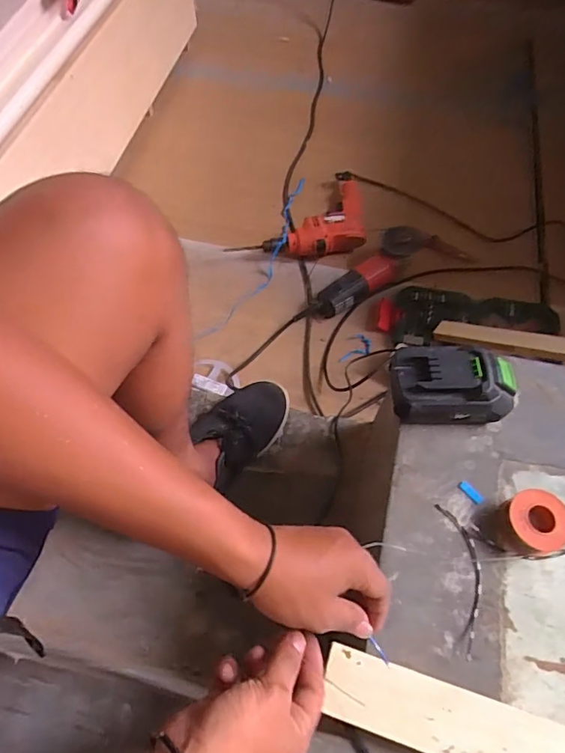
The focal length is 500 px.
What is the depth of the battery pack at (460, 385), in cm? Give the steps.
Opposite edges: (389, 385), (517, 385)
True size ~ 13.6 cm
Size in the image = 517 - 389 = 128 px
Depth = focal length * true size / size in the image = 500 * 13.6 / 128 = 53.1 cm
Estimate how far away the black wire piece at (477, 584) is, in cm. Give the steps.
Opposite edges: (440, 505), (470, 660)
True size ~ 14.4 cm
Size in the image = sqrt((470 - 440)**2 + (660 - 505)**2) = 158 px
Depth = focal length * true size / size in the image = 500 * 14.4 / 158 = 45.6 cm
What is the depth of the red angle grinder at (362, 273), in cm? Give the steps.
Opposite edges: (319, 318), (417, 230)
True size ~ 27.9 cm
Size in the image = sqrt((417 - 319)**2 + (318 - 230)**2) = 132 px
Depth = focal length * true size / size in the image = 500 * 27.9 / 132 = 105.7 cm
